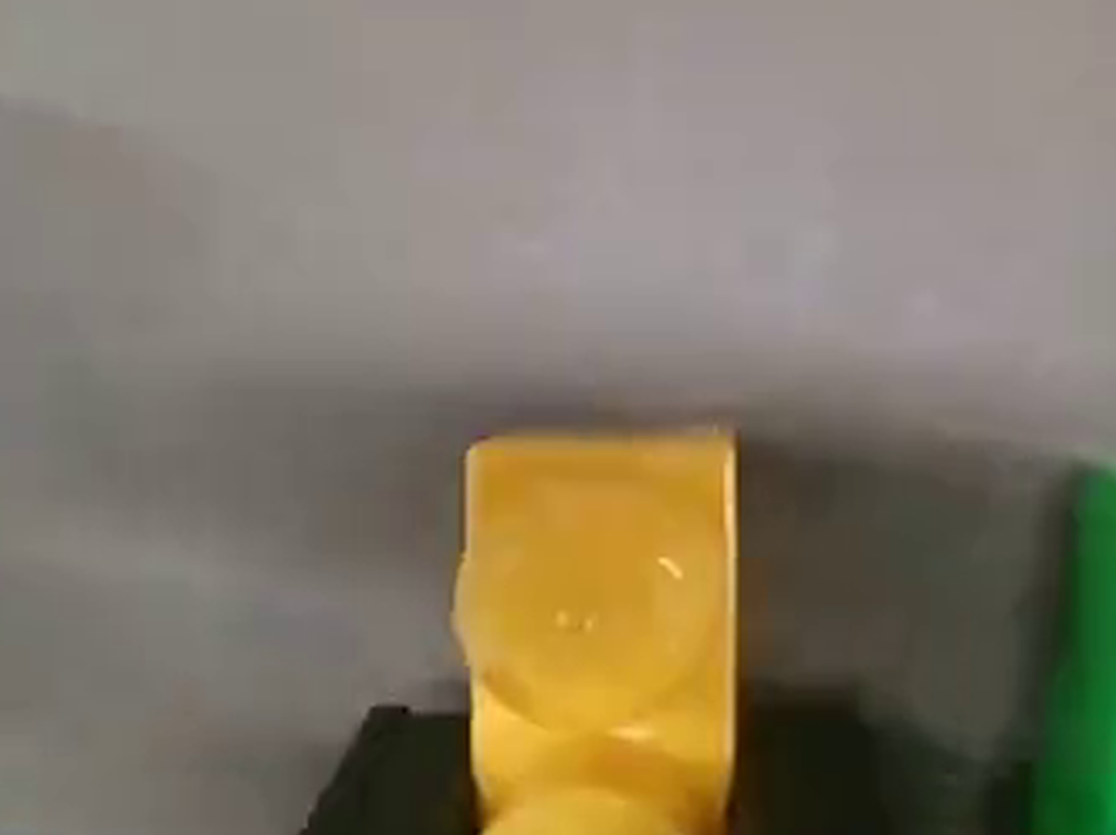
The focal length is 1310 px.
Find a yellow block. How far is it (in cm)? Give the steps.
Pixel: (600, 562)
Edge pixels: (475, 736), (732, 736)
Size in pixels = 732 - 475 = 257 px
True size ≈ 2.5 cm
Depth = focal length × true size / size in pixels = 1310 × 2.5 / 257 = 12.7 cm
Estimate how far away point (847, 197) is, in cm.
19.7
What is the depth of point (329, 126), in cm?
20.0
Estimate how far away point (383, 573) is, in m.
0.20
